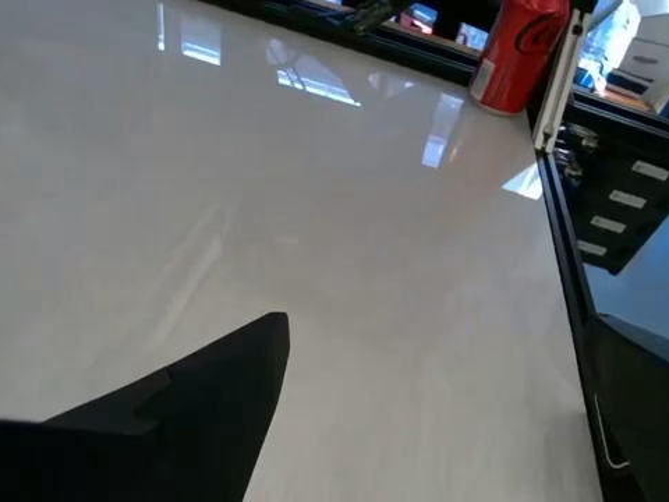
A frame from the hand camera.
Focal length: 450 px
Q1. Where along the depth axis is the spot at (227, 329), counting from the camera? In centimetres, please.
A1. About 21.7 centimetres

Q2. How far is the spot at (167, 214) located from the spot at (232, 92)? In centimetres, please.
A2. About 16.5 centimetres

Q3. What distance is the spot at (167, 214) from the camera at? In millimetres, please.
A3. About 267 millimetres

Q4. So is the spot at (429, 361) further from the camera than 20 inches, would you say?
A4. No

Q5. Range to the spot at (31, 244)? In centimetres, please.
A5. About 23.3 centimetres

